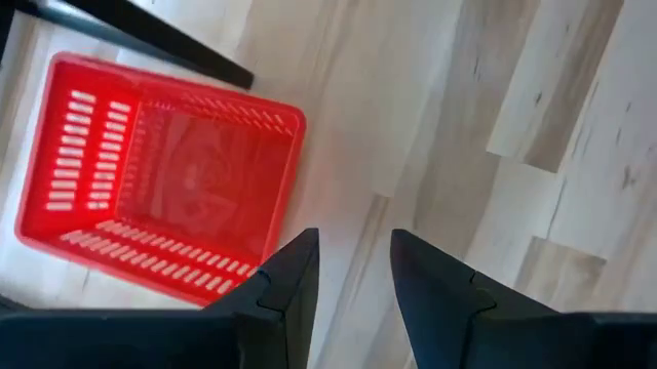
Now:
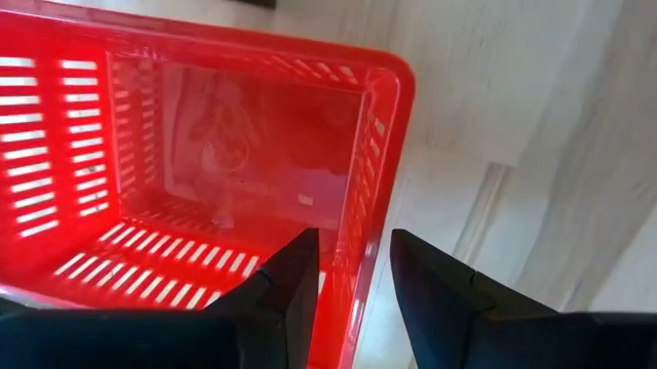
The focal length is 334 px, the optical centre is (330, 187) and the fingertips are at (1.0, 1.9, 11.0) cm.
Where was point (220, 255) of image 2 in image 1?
[184, 247]
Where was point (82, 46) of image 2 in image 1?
[126, 95]
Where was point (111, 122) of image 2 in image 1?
[128, 149]
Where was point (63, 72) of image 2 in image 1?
[109, 108]
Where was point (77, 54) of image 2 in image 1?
[121, 99]
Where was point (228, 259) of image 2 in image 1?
[190, 250]
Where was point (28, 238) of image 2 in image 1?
[50, 211]
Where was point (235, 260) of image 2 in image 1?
[195, 251]
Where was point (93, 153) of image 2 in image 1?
[111, 164]
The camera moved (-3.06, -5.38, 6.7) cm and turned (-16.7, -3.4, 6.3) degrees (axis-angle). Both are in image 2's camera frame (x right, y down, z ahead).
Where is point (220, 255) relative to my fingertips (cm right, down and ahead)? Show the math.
Same point in image 1: (184, 247)
Lens distortion: small
Corrected for the turn = (184, 247) rotated by (16.7, 3.4, -6.3) degrees = (211, 163)
Parallax in y = 163 - 255 = -92 px
Pixels from centre = 163 - 187 = -24 px
Depth = (focal length * move down - pixels from centre * move ahead) / parallax = (334 * (-5.38) - (-24) * 6.7) / (-92) = (-1796.92 - (-160.8)) / (-92) = -1636.12 / (-92) = 17.8 cm
Right of the camera = (x - centre x) * depth / focal length = (220 - 330) * 17.8 / 334 = -5.9 cm
Down from the camera = (y - centre y) * depth / focal length = (255 - 187) * 17.8 / 334 = 3.6 cm
From the fingertips = (right, down, depth) - fingertips = (-5.9, 3.6, 17.8) - (1.0, 1.9, 11.0) = (-6.9, 1.7, 6.8) cm
Between the fingers? no
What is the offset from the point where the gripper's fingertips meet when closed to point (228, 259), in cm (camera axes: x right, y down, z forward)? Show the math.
Same point in image 1: (190, 250)
Lens distortion: small
Corrected for the turn = (190, 250) rotated by (16.7, 3.4, -6.3) degrees = (217, 165)
Parallax in y = 165 - 259 = -94 px
Pixels from centre = 165 - 187 = -22 px
Depth = (focal length * move down - pixels from centre * move ahead) / parallax = (334 * (-5.38) - (-22) * 6.7) / (-94) = (-1796.92 - (-147.4)) / (-94) = -1649.52 / (-94) = 17.5 cm
Right of the camera = (x - centre x) * depth / focal length = (228 - 330) * 17.5 / 334 = -5.3 cm
Down from the camera = (y - centre y) * depth / focal length = (259 - 187) * 17.5 / 334 = 3.8 cm
From the fingertips = (right, down, depth) - fingertips = (-5.3, 3.8, 17.5) - (1.0, 1.9, 11.0) = (-6.3, 1.9, 6.5) cm
Between the fingers? no
